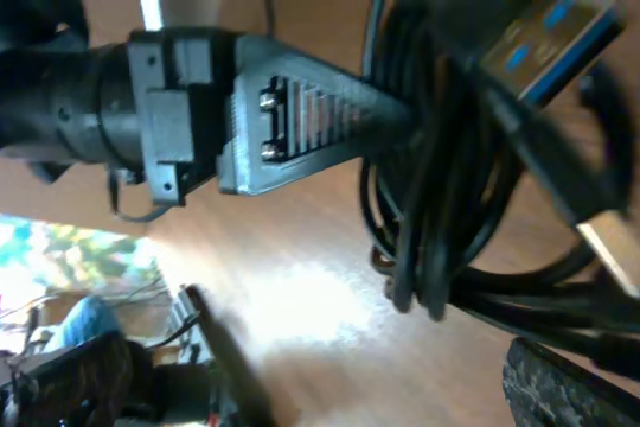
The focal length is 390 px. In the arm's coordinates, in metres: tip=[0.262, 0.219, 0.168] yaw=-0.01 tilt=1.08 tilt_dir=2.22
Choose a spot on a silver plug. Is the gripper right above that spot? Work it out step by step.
Silver plug: pixel (618, 256)
Going straight down, the gripper lands at: (570, 352)
Gap right in the picture ≈ 0.058 m
Gap up in the picture ≈ 0.020 m
Picture right, in the arm's axes = (cos(yaw), sin(yaw)) = (cos(-0.01), sin(-0.01)) = (1.000, -0.010)
Picture up, in the arm's axes = (-sin(yaw), cos(yaw)) = (0.010, 1.000)
Move = gap right · picture right + gap up · picture up = 0.058 · (1.000, -0.010) + 0.020 · (0.010, 1.000) = (0.058, 0.019) m
New position = tip + move = (0.262, 0.219) + (0.058, 0.019) = (0.320, 0.238) m
Distance to move = √(0.058² + 0.019²) = 0.061 m
Lined up (within 0.02 m)? 0.061 ≥ 0.02, so no
